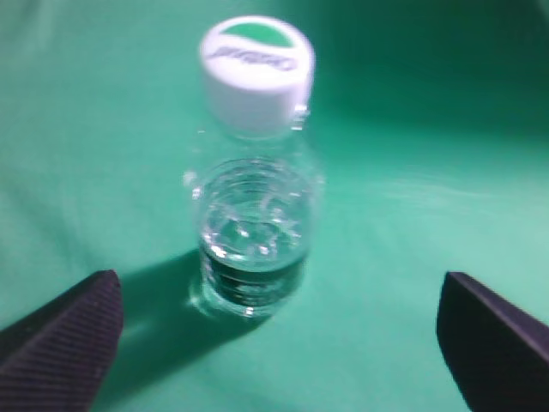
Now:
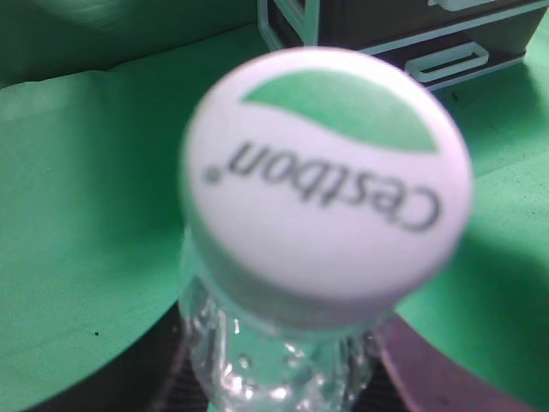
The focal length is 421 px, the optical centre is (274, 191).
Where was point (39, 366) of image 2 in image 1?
[160, 206]
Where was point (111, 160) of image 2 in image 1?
[301, 23]
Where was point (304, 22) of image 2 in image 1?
out of view
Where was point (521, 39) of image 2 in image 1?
out of view
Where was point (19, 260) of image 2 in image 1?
[171, 87]
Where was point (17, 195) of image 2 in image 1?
[189, 23]
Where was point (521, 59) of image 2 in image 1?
out of view
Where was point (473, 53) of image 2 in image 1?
out of view
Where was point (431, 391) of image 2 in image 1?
on the gripper
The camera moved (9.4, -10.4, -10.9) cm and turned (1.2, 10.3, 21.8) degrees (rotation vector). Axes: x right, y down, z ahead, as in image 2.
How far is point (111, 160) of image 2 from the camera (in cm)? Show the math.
Match in image 1: (301, 23)
Lens distortion: small
Corrected for the turn = (301, 23) rotated by (-1.2, -10.3, -21.8) degrees = (163, 46)
Disparity in y = 46 - 160 = -114 px
Pixels from centre = 46 - 191 = -145 px
Depth = (focal length · move down - pixels from centre · move ahead) / disparity = (421 · (-10.4) - (-145) · (-10.9)) / (-114) = (-4378.4 - 1580.5) / (-114) = -5958.9 / (-114) = 52.3 cm
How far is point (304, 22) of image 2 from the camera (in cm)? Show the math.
Match in image 1: out of view, so can't triangulate
Estimated depth ≈ 49.3 cm
